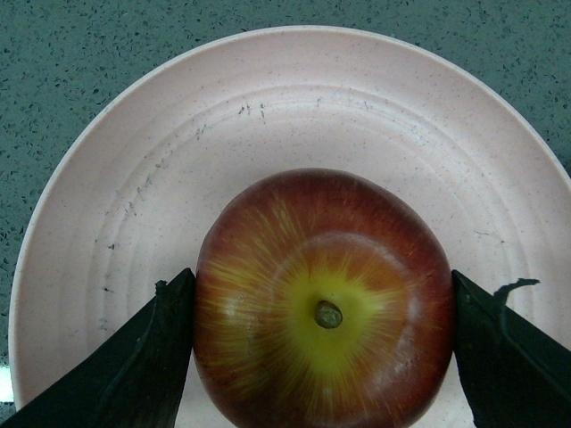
Operator: Tell me the distance between the camera and the plate at (294, 107).
Robot: 6.4 inches
Operator: Find the distance between the surface at (221, 126) and the camera.
Robot: 6.2 inches
Operator: What depth would a depth sensor at the camera report for the surface at (297, 133)?
Robot: 6.4 inches
